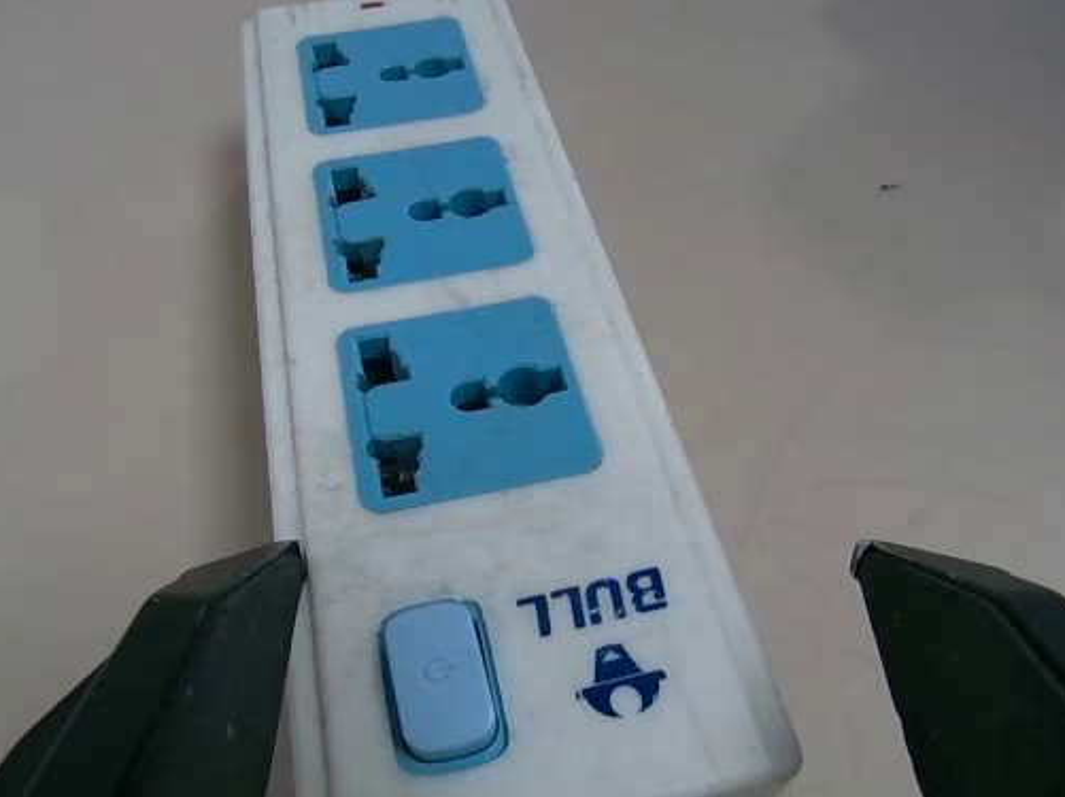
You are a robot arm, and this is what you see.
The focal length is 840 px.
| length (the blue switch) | 20 mm |
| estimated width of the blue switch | 13 mm |
